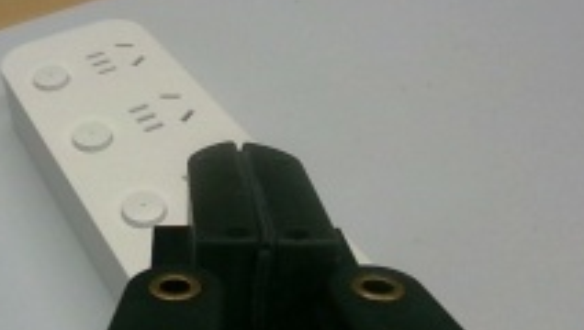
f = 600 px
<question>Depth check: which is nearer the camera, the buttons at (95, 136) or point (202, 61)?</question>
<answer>the buttons at (95, 136)</answer>
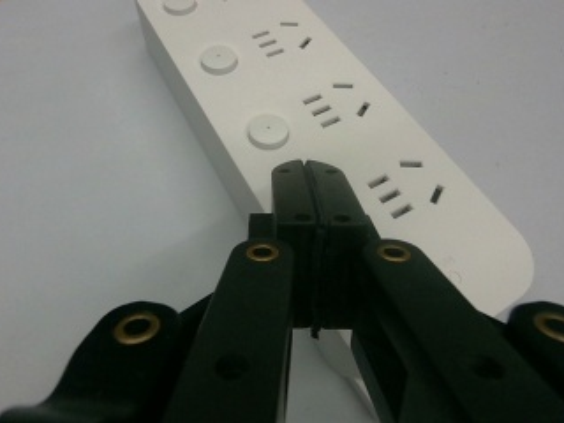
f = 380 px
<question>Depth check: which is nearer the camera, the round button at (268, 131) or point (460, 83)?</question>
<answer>the round button at (268, 131)</answer>
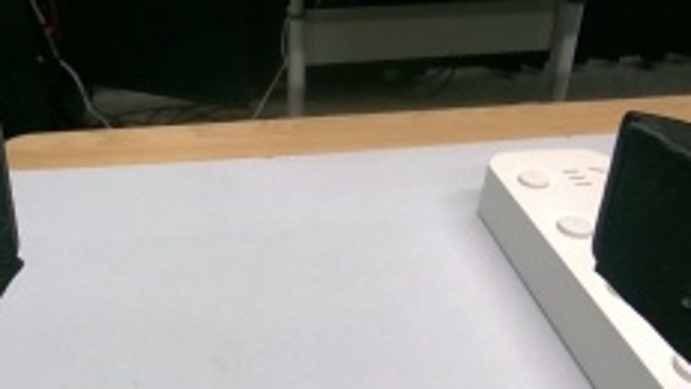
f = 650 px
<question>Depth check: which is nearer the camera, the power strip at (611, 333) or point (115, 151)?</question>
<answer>the power strip at (611, 333)</answer>
